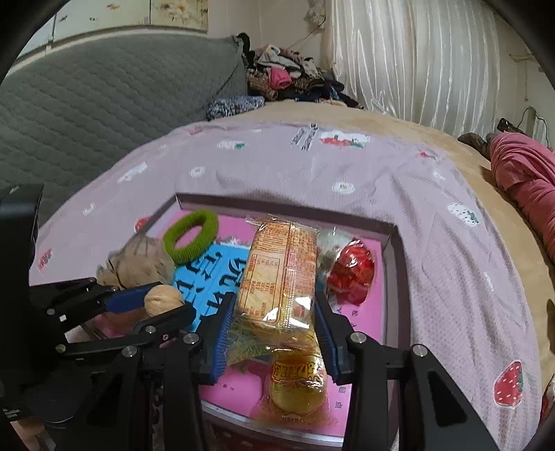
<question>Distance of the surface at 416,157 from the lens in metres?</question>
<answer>0.443</answer>
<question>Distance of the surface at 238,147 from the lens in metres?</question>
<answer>0.462</answer>
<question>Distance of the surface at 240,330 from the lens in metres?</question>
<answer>0.101</answer>
